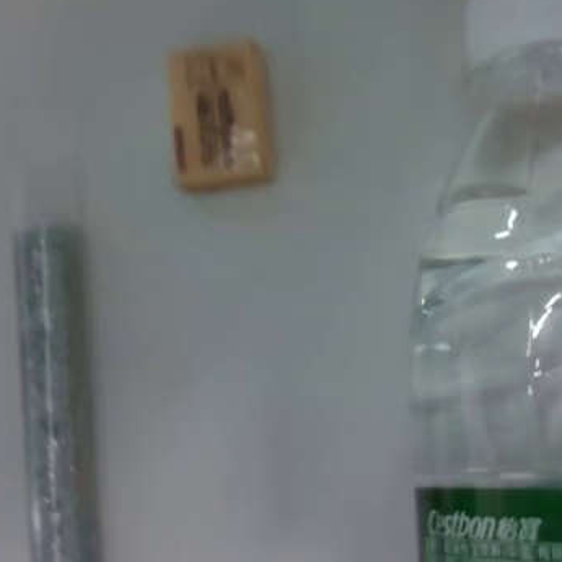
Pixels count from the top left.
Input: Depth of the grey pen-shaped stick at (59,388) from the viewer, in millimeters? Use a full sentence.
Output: The camera sees the grey pen-shaped stick at (59,388) at a depth of 218 mm.
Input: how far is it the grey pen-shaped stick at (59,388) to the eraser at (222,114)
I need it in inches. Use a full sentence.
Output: The grey pen-shaped stick at (59,388) and the eraser at (222,114) sit about 2.8 in from each other.
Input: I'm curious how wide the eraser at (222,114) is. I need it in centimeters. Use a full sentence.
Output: Side to side, the width of the eraser at (222,114) is about 2.2 cm.
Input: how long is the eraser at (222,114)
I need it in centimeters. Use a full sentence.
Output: The actual length of the eraser at (222,114) is close to 3.3 cm.
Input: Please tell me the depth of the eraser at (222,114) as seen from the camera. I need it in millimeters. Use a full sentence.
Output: The eraser at (222,114) sits 223 mm from the camera.
